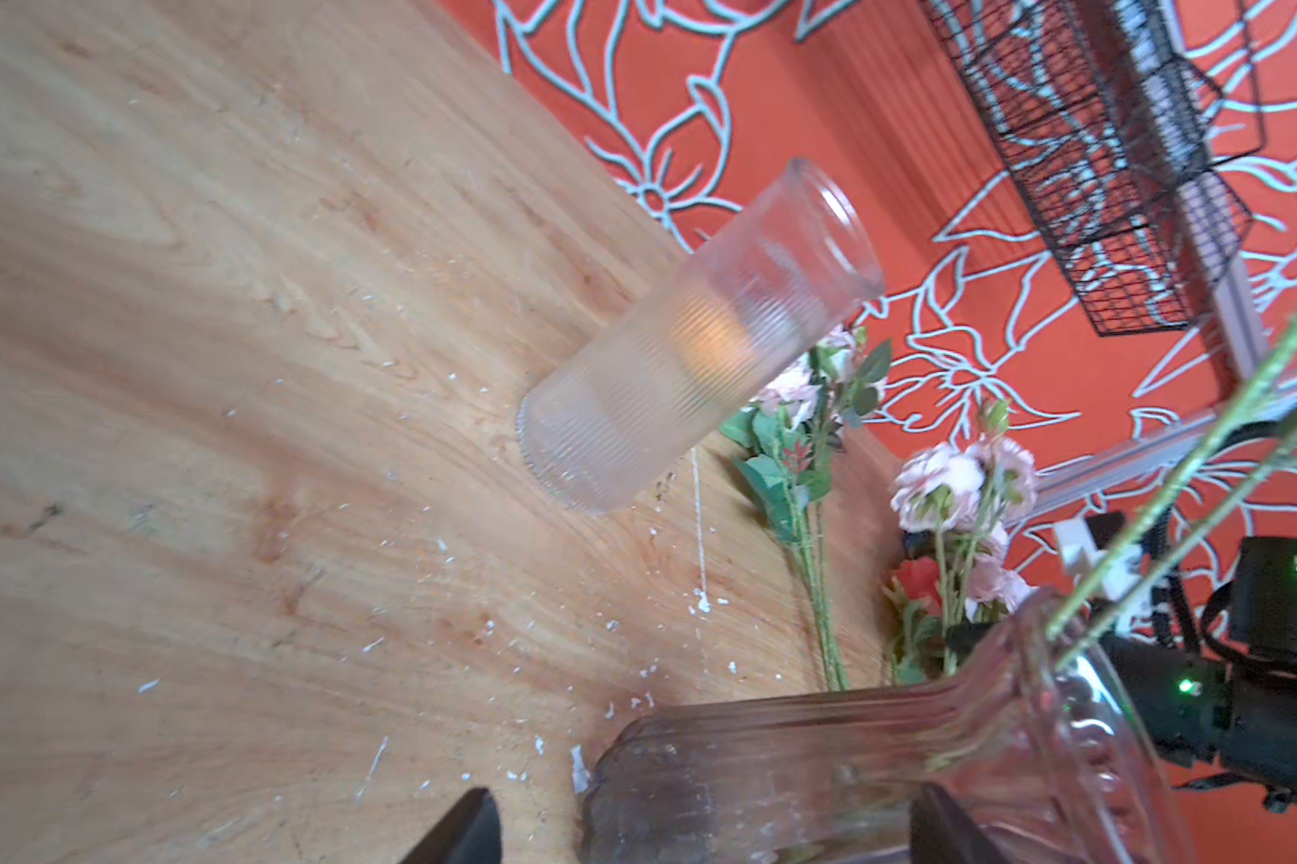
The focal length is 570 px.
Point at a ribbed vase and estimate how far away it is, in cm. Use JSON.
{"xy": [798, 838], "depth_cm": 20.1}
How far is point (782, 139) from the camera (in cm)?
54.2
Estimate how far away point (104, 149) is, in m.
0.235
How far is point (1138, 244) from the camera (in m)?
0.594
